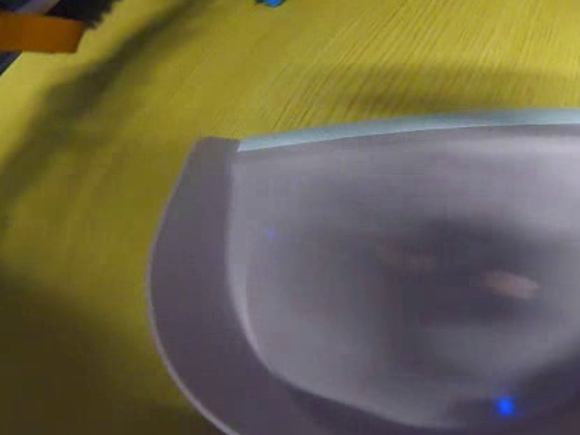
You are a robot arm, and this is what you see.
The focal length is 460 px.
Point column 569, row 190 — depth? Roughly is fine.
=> 5 inches
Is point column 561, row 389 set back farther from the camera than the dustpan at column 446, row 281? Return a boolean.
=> False
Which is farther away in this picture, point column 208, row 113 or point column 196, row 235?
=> Point column 208, row 113
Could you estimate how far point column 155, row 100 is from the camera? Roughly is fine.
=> 11 inches
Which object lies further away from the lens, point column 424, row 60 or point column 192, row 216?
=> Point column 424, row 60
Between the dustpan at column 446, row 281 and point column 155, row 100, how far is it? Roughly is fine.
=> 9 inches
